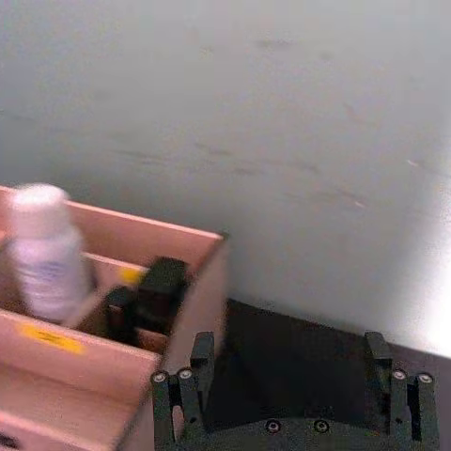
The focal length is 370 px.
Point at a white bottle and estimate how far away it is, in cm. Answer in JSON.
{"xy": [48, 255], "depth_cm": 25.2}
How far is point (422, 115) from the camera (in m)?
0.313
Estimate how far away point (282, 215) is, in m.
0.394
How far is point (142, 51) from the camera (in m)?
0.346
